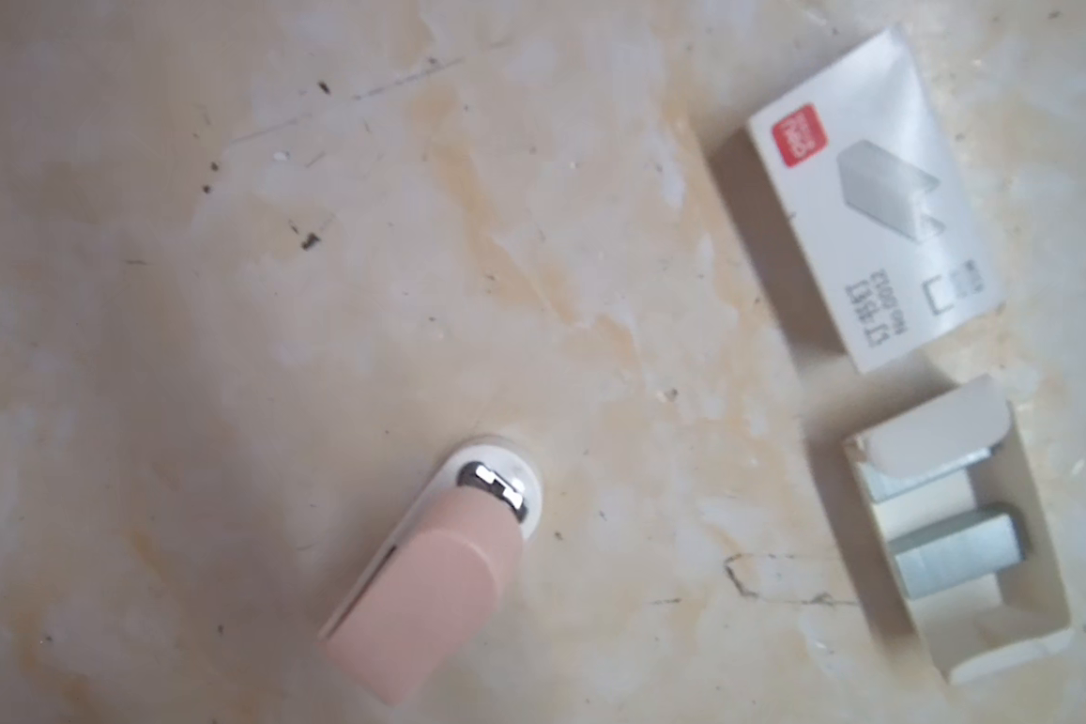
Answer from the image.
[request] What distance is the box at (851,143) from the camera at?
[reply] 122 mm.
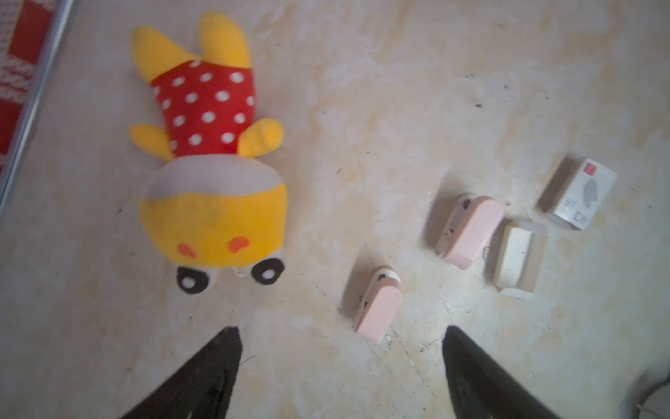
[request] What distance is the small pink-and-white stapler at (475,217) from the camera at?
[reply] 200 mm.
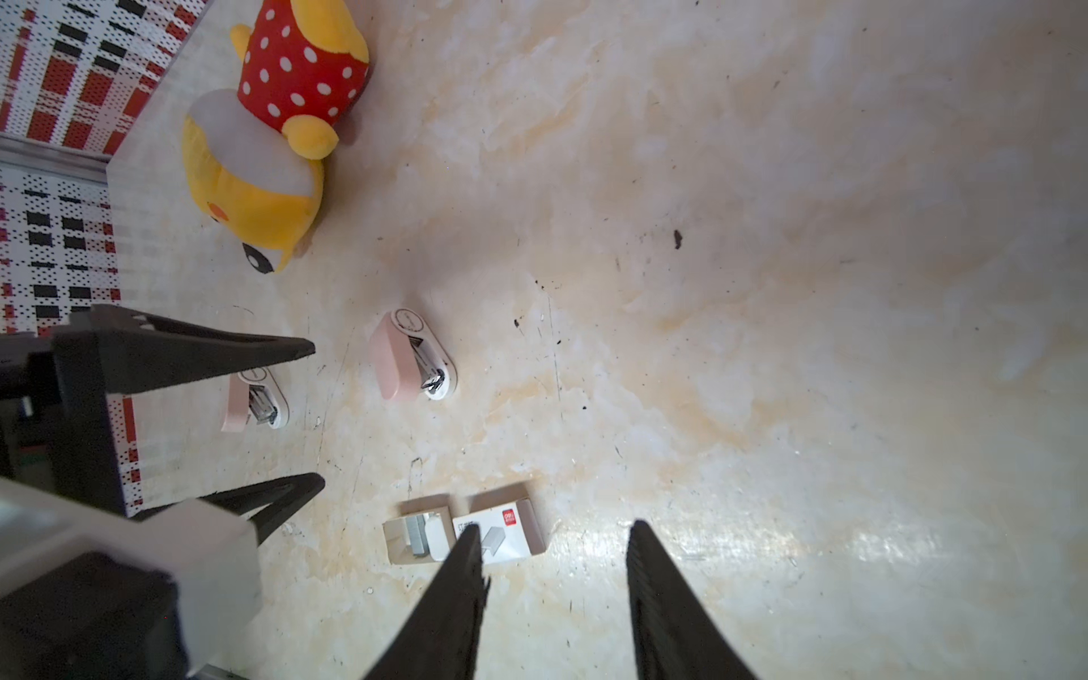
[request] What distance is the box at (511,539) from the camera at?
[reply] 227 mm.
